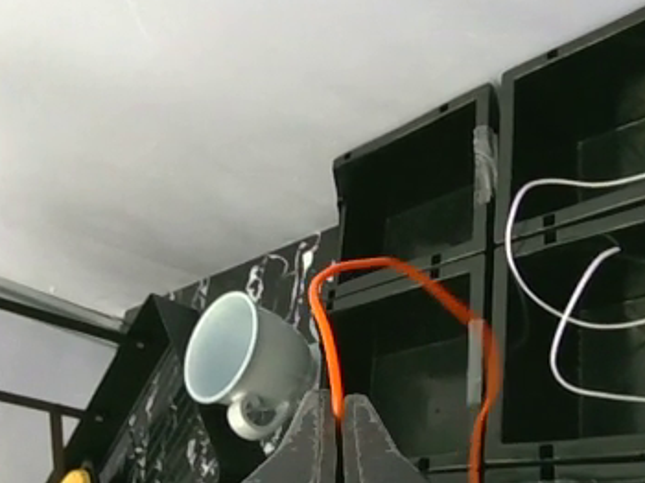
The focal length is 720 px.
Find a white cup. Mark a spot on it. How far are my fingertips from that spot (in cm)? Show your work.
Where the fingertips would meet: pixel (339, 411), depth ≈ 14.9 cm
White cup: pixel (249, 364), depth ≈ 50.3 cm
Ahead = object depth - fingertip depth = 50.3 - 14.9 = 35.4 cm
Right of the fingertips ≈ -6.7 cm
Down from the fingertips ≈ 1.3 cm
Distance = sqrt(ahead^2 + right^2 + down^2) = sqrt(35.4^2 + (-6.7)^2 + 1.3^2) = 36.1 cm
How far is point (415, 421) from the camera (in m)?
0.497
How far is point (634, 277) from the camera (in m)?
0.388
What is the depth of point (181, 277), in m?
0.787
